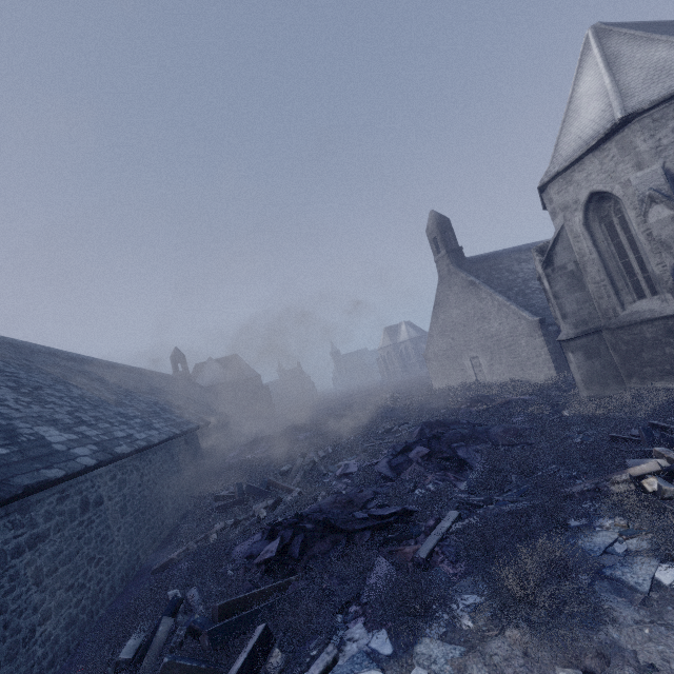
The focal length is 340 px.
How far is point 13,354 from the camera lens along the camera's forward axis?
13.1 m

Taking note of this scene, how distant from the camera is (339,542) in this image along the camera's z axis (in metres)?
5.72

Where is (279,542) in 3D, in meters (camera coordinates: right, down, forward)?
(-1.01, 3.64, 5.96)

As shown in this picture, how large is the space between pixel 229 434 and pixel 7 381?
62.0ft

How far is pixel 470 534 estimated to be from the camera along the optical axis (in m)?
5.05

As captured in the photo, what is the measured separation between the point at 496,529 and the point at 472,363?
20747 millimetres

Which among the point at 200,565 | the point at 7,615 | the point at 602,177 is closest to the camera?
the point at 7,615

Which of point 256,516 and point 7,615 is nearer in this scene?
point 7,615

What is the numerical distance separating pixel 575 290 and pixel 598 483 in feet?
26.1

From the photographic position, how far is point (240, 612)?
4.61m

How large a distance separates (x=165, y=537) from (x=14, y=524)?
20.0ft

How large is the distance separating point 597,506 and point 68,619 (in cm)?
894

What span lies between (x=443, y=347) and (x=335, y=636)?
24477mm

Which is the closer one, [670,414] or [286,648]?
[286,648]

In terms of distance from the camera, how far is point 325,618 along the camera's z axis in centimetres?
438

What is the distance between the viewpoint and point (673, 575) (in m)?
3.65

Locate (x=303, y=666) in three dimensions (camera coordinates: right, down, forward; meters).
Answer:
(-0.37, 3.69, 3.78)

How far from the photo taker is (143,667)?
417cm

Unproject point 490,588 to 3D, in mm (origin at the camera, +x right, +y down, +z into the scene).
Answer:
(1714, 2809, 3770)

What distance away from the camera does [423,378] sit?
157 ft

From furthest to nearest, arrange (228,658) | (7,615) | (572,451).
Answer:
(572,451), (7,615), (228,658)

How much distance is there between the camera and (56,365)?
14.9 m
